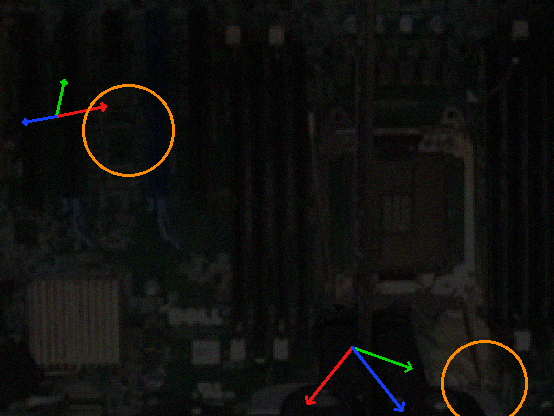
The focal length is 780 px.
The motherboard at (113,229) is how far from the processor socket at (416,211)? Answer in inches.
5.9 inches

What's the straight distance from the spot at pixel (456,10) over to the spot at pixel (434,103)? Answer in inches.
1.8 inches

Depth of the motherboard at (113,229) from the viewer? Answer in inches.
15.3 inches

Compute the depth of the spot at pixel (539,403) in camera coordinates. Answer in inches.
15.5 inches

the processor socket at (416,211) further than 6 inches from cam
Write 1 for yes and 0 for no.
1

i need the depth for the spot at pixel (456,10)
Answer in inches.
14.6 inches

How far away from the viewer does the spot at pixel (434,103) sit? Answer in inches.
14.8 inches

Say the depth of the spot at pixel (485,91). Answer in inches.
14.7 inches

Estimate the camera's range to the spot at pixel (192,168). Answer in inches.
14.9 inches

